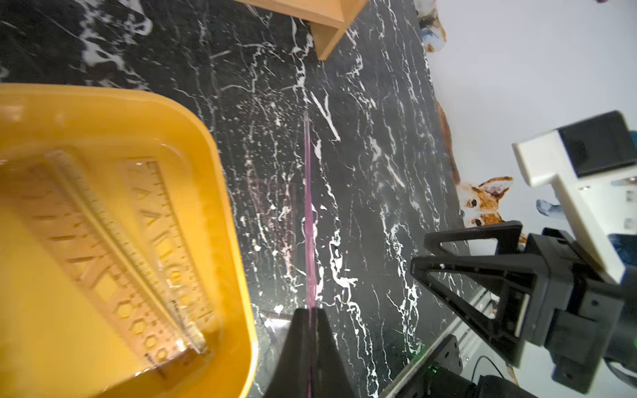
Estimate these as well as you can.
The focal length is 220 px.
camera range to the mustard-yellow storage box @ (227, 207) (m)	0.185
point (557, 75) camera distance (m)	0.405
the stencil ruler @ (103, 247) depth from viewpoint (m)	0.186
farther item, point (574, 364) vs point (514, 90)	point (514, 90)
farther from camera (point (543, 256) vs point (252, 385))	point (252, 385)
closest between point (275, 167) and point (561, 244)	point (561, 244)
